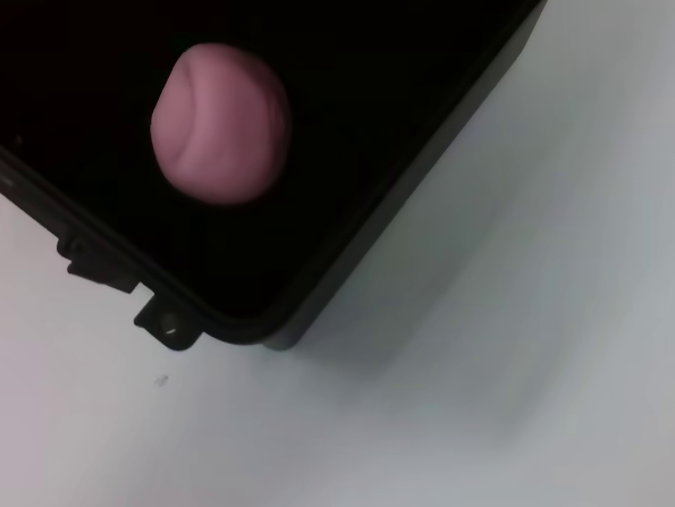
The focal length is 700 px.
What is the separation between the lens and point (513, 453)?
302 millimetres

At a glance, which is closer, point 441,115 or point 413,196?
point 441,115

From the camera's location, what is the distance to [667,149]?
12.77 inches

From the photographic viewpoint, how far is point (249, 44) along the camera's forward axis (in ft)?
1.09

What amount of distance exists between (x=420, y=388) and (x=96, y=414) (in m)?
0.14

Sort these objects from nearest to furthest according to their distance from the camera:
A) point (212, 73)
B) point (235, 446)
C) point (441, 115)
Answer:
point (441, 115), point (212, 73), point (235, 446)

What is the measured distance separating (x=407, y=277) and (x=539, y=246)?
0.06 m

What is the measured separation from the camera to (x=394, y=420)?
11.99 inches

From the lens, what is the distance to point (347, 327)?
1.020 ft

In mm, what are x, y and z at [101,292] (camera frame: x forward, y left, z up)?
(320, 108, -18)

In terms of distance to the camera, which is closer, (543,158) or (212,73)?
(212,73)

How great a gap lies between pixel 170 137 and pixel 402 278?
11.7 centimetres

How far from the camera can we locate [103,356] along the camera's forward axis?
1.026 feet

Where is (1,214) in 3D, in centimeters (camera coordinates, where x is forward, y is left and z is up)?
(33.3, 15.9, 1.8)

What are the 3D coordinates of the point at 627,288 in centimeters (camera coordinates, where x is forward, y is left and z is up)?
(31.5, -12.7, -1.5)

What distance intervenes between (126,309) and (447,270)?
14.5 cm

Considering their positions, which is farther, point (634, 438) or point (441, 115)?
point (634, 438)

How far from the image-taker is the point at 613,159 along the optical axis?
0.32 m

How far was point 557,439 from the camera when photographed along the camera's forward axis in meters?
0.30

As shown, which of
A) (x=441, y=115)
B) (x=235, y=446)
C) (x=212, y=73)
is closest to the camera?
(x=441, y=115)

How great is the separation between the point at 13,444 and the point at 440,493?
0.18 metres

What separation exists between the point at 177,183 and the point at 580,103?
0.607 feet

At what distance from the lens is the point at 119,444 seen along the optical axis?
0.999ft
